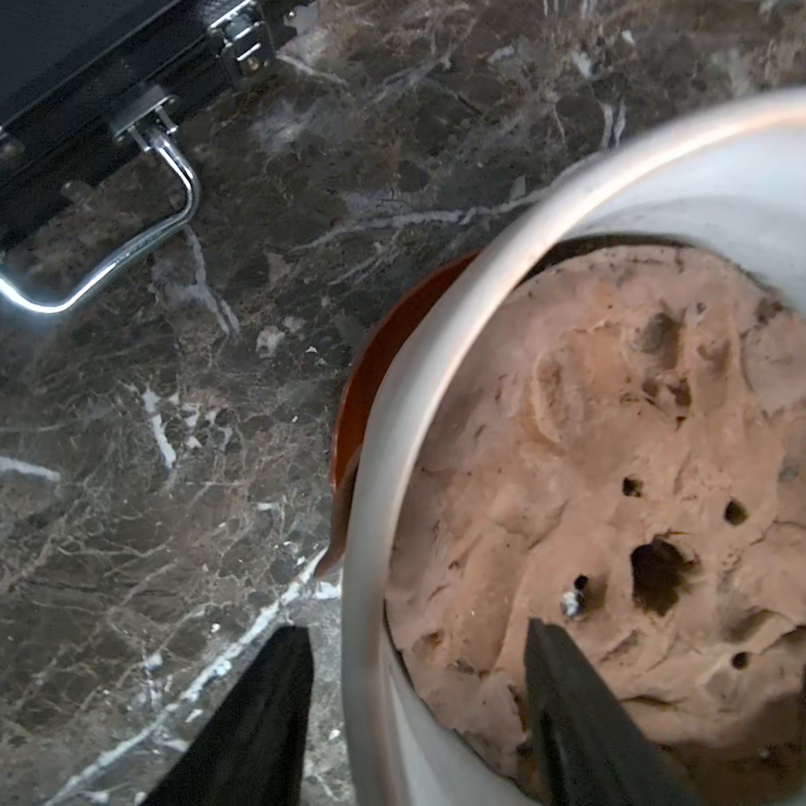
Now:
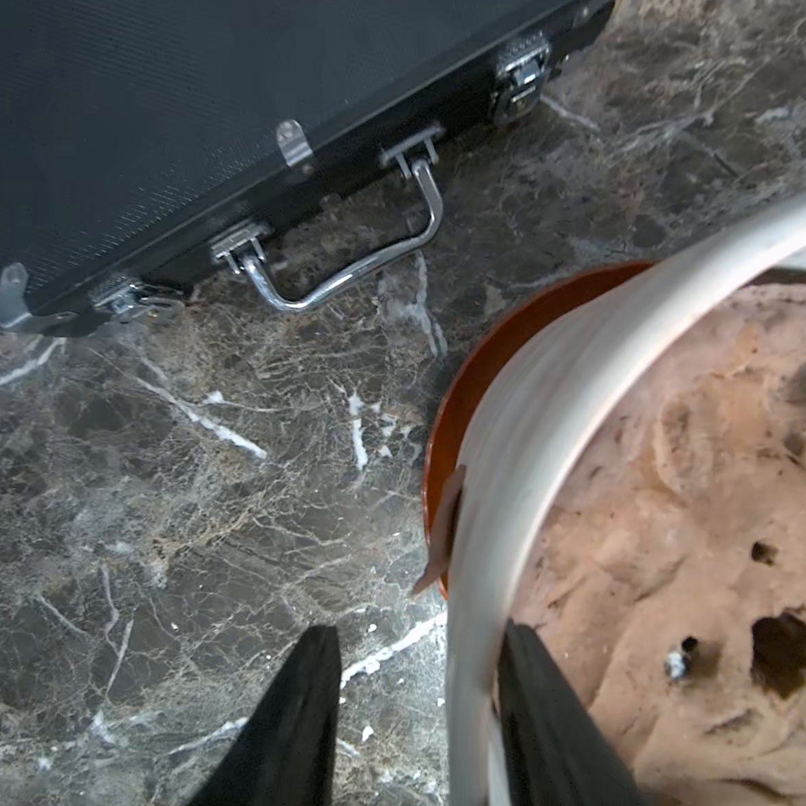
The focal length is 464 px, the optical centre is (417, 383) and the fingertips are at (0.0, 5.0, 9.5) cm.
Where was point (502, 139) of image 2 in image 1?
[254, 104]
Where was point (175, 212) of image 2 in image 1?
out of view
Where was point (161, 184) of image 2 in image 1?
out of view
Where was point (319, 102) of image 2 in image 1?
[2, 74]
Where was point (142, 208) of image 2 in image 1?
out of view
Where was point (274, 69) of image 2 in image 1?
out of view
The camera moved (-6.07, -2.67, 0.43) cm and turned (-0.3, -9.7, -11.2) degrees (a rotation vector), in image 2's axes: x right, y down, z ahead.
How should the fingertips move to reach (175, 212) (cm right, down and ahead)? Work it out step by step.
In image 1: out of view, so can't triangulate
Depth by eye: about 19.6 cm
Right of the camera: about -10.2 cm
Down from the camera: about -6.7 cm
Offset = (right, down, depth) - fingertips = (-10.2, -6.7, 19.6) - (0.0, 5.0, 9.5) = (-10.2, -11.7, 10.1) cm
If I closed now, would that point be between the fingertips? no
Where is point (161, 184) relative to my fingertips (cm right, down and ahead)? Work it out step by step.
In image 1: out of view, so can't triangulate
Depth by eye: about 19.6 cm
Right of the camera: about -10.8 cm
Down from the camera: about -7.9 cm
Offset = (right, down, depth) - fingertips = (-10.8, -7.9, 19.6) - (0.0, 5.0, 9.5) = (-10.8, -12.9, 10.1) cm
If I closed now, would that point be between the fingertips? no
